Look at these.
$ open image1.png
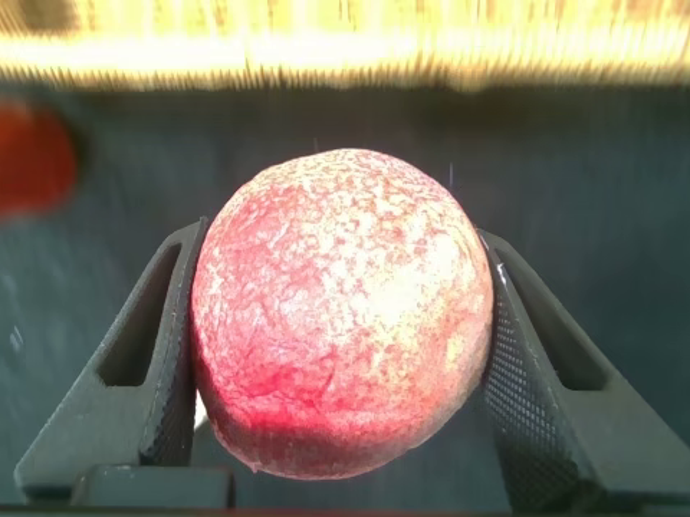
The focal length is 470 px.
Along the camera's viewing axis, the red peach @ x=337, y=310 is 3.4 in out.
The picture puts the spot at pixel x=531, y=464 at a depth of 3.6 in.
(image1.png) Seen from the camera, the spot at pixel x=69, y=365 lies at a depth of 10.1 in.
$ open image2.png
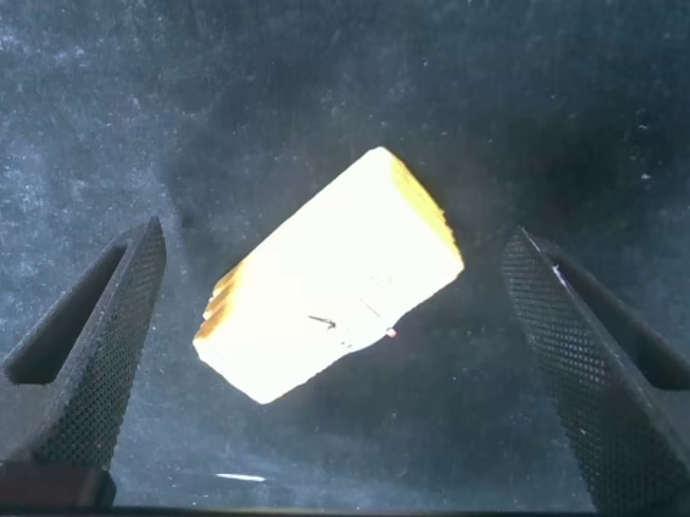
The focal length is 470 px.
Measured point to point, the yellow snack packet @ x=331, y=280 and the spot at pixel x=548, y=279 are 1.9 in apart.
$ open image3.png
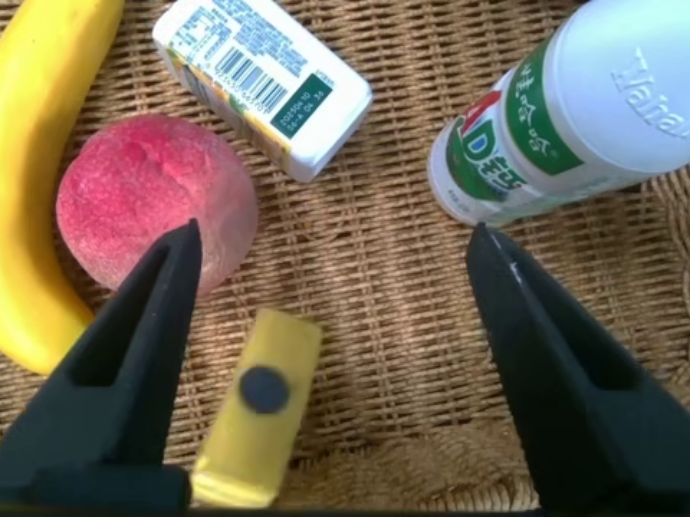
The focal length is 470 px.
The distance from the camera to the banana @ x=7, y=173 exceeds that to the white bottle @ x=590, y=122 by 1.5 in.
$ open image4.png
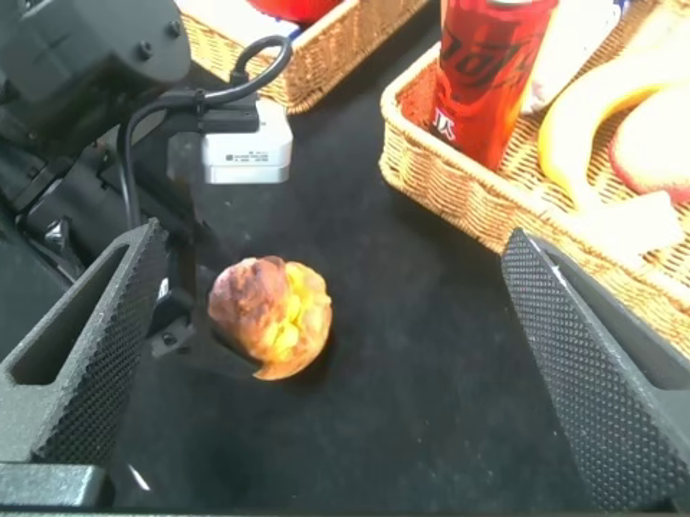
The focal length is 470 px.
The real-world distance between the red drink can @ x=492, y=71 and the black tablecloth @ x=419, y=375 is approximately 7.2 in.
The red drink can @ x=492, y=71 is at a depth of 10.5 in.
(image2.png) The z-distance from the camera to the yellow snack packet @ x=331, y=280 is 3.9 in.
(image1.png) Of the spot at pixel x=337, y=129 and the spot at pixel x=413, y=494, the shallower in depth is the spot at pixel x=337, y=129.
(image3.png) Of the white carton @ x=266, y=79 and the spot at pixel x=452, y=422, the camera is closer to the white carton @ x=266, y=79.
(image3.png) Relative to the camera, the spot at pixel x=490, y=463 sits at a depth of 6.8 in.
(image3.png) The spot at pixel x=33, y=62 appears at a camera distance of 6.7 in.
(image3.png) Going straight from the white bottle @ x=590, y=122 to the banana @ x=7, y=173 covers 7.6 in.
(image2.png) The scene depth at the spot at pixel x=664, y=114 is 4.4 in.
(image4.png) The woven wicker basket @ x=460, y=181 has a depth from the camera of 12.0 in.
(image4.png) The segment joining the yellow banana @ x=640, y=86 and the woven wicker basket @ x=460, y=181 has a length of 6.7 in.
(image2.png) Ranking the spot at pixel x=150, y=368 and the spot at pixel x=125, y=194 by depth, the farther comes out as the spot at pixel x=150, y=368.
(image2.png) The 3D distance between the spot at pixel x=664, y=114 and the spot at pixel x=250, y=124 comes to 3.7 in.
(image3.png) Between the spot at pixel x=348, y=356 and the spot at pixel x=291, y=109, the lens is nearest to the spot at pixel x=291, y=109.
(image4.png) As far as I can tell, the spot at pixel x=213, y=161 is 8.4 in from the camera.
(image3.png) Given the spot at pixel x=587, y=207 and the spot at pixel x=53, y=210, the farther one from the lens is the spot at pixel x=587, y=207.
